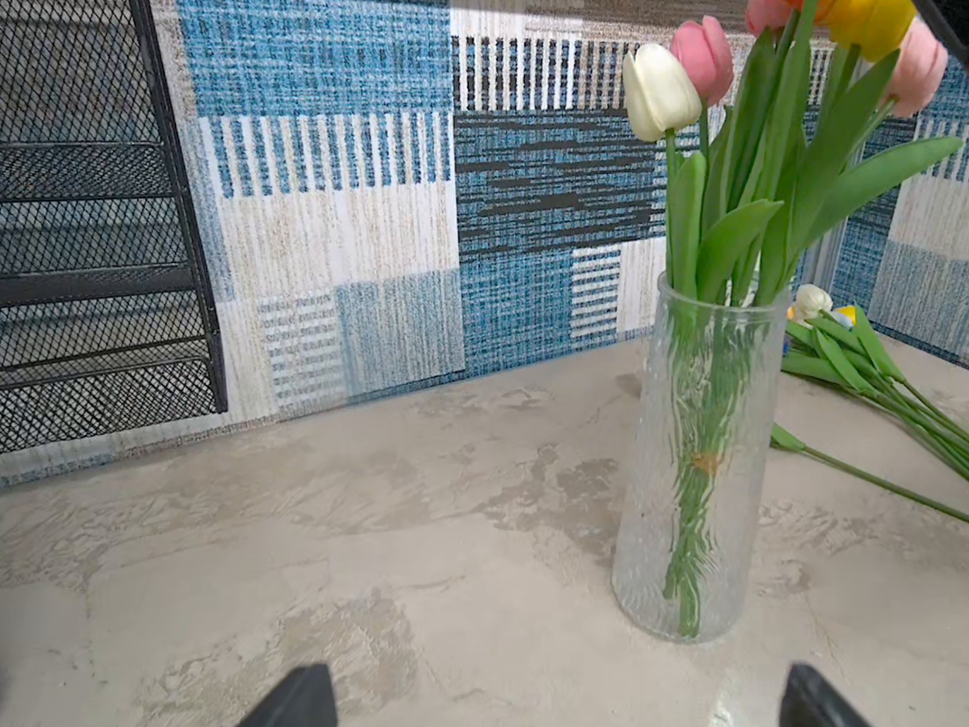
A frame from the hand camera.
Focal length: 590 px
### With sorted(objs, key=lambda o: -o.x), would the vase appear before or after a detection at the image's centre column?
before

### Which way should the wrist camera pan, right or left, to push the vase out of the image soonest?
left

